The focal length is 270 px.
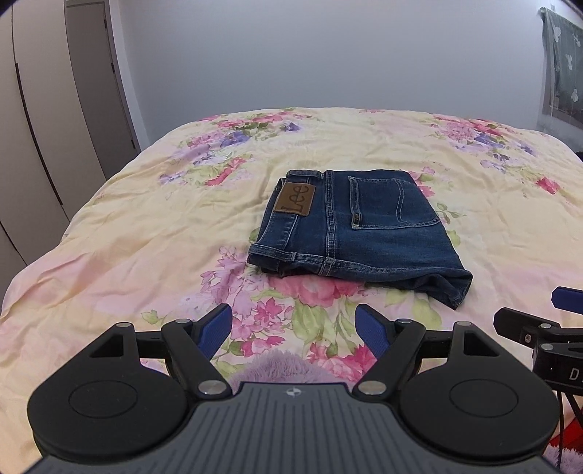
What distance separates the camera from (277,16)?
152.9cm

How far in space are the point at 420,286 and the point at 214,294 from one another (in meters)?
0.249

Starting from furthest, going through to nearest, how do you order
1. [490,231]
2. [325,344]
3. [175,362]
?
[490,231]
[325,344]
[175,362]

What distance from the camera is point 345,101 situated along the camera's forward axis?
6.099ft

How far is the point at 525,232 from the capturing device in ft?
1.167

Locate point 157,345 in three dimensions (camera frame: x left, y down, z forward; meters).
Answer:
(0.048, 0.037, 0.083)

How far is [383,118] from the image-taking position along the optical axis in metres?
0.830

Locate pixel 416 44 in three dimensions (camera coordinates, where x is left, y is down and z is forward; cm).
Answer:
(-89.4, -143.1, 141.2)

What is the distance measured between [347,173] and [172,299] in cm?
34.8

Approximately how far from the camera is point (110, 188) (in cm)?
54.4

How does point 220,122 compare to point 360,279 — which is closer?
point 360,279

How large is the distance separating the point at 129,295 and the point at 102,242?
15.2 centimetres

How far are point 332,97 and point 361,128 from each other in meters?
1.359

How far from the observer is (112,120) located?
6.678ft

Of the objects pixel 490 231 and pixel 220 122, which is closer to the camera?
pixel 490 231

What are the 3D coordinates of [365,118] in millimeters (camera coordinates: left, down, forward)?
(-249, -426, 836)

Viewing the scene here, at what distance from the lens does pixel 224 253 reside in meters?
0.374

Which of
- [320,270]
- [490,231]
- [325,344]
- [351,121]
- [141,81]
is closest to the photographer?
[325,344]

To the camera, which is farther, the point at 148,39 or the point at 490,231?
the point at 148,39

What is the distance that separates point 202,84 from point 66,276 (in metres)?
2.304

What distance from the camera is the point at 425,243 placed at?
1.107ft

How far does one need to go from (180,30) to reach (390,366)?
274.0cm

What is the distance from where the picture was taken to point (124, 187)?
0.558 m
